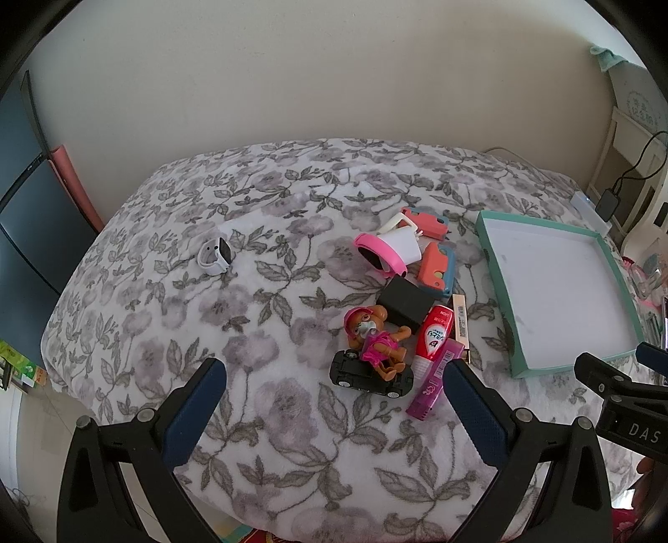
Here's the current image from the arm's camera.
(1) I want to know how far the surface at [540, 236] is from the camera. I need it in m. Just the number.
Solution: 0.309
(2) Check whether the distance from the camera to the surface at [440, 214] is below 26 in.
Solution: yep
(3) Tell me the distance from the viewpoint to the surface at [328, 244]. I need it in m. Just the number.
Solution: 0.341
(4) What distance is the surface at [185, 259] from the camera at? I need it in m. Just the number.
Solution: 0.359
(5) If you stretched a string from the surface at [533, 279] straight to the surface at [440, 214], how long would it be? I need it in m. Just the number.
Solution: 0.169
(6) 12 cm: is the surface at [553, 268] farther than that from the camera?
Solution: yep
